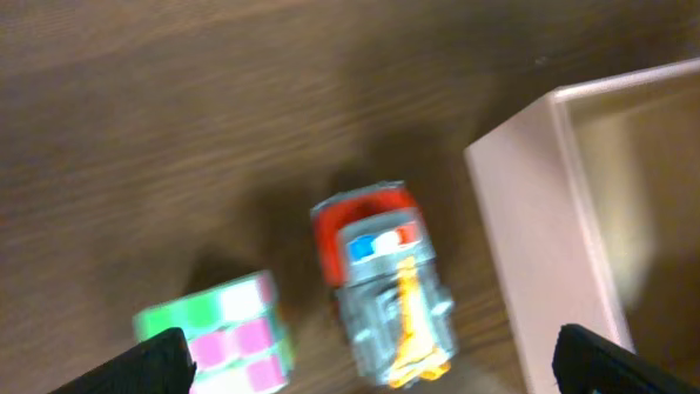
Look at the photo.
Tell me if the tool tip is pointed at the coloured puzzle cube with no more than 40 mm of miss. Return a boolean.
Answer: false
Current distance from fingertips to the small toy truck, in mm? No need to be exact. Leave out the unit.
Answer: 84
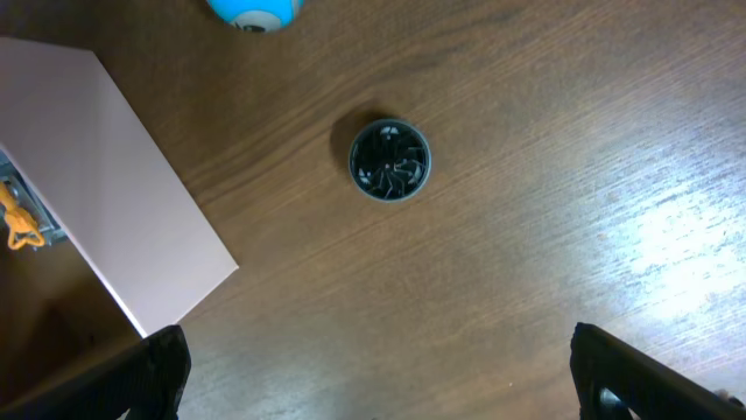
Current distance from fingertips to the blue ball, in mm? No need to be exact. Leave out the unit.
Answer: 189
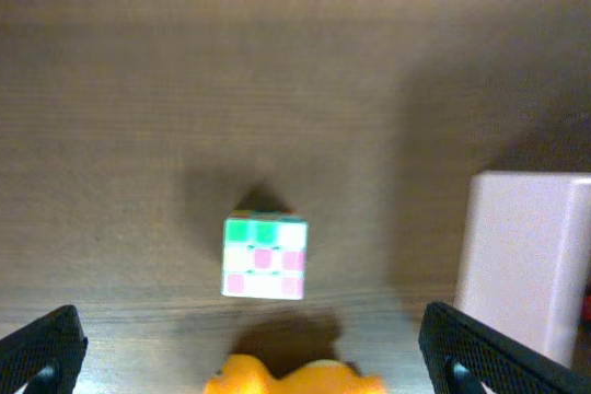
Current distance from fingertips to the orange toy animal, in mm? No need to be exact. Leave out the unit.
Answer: 212
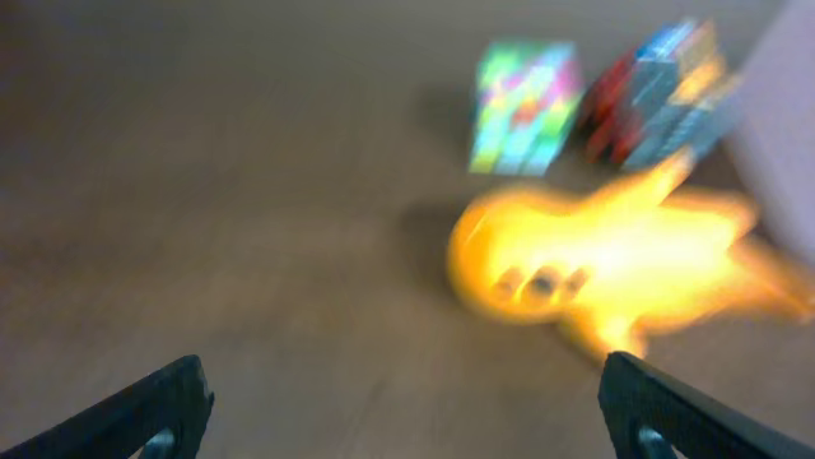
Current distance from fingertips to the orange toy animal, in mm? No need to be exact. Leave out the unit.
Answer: 133
